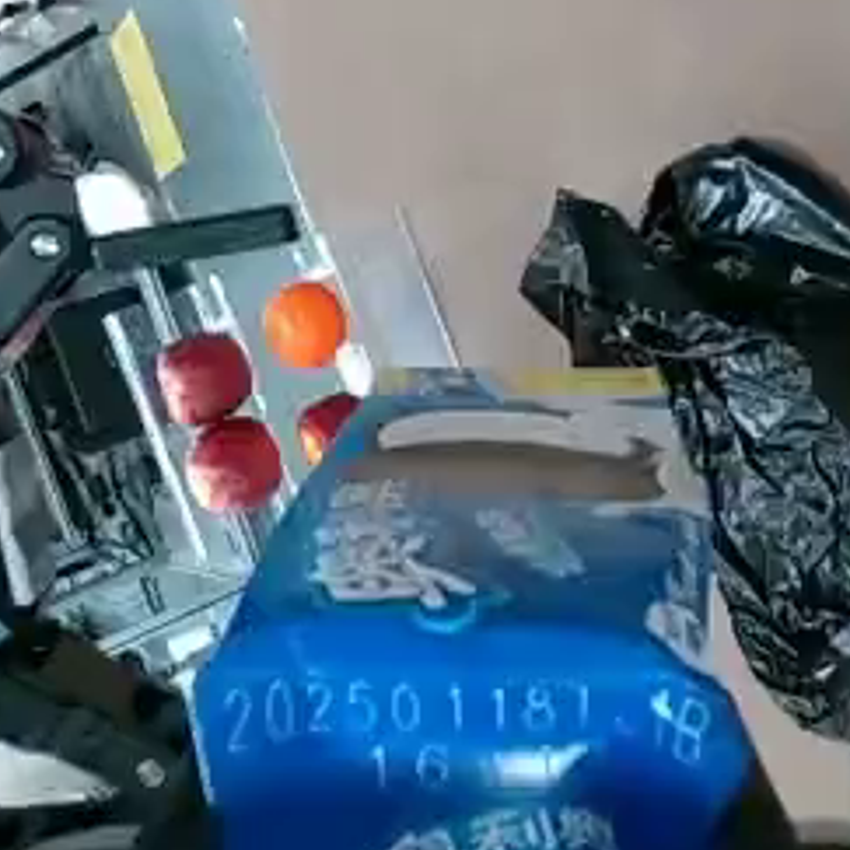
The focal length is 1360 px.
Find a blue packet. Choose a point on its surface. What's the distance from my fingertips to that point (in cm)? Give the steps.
Where the fingertips would meet: pixel (490, 736), depth ≈ 15.6 cm
Blue packet: pixel (477, 753), depth ≈ 12.2 cm
Forward = object depth - fingertip depth = 12.2 - 15.6 = -3.4 cm
Right of the fingertips ≈ 0.1 cm
Down from the fingertips ≈ -1.0 cm
Distance = √(forward² + right² + down²) = √((-3.4)² + 0.1² + (-1.0)²) = 3.5 cm
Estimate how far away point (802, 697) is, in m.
0.838
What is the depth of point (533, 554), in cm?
13.9
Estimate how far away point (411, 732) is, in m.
0.122
